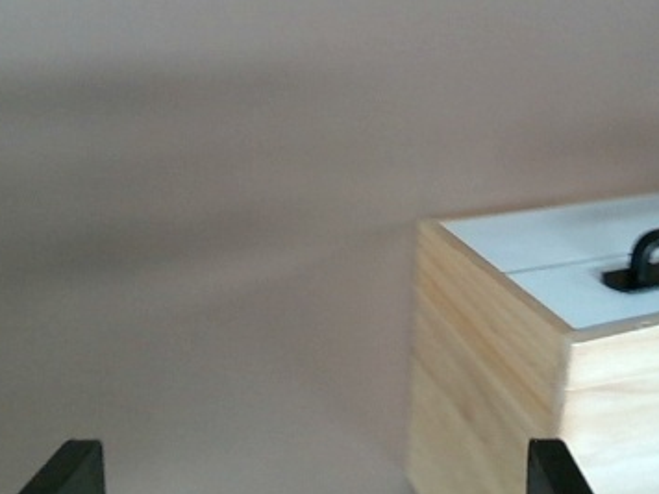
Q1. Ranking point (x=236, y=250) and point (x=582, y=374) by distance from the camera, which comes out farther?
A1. point (x=236, y=250)

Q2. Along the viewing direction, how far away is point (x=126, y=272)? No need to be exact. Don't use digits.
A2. twenty-one inches

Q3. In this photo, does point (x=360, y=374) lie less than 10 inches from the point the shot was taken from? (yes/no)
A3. no

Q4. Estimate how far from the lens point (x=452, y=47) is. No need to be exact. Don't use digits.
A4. twenty-one inches

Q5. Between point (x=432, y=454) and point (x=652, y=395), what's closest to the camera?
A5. point (x=652, y=395)

